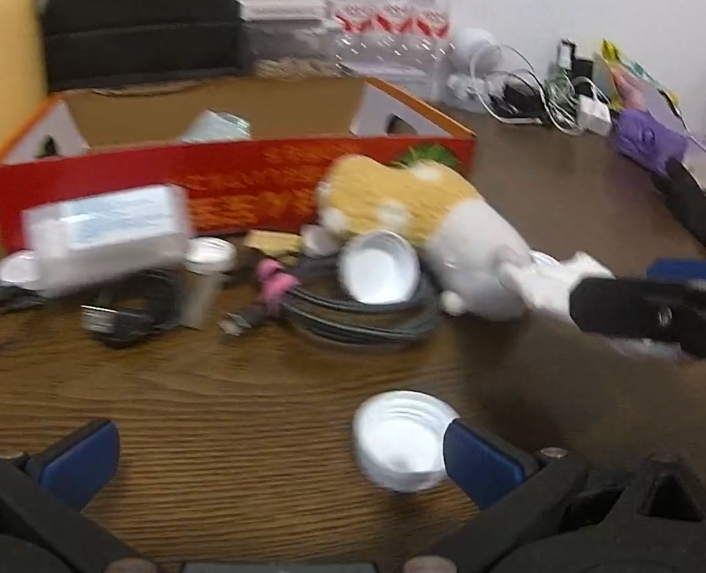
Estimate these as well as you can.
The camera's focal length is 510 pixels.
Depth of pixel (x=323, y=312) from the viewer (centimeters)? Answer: About 25.7 centimeters.
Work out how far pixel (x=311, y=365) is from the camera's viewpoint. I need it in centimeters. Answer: About 23.4 centimeters.
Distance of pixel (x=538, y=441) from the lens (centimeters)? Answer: About 20.7 centimeters.
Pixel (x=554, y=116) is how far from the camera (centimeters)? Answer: About 74.1 centimeters.
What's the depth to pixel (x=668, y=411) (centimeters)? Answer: About 22.7 centimeters.
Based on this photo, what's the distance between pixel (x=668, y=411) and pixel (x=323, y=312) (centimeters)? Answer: About 19.4 centimeters.
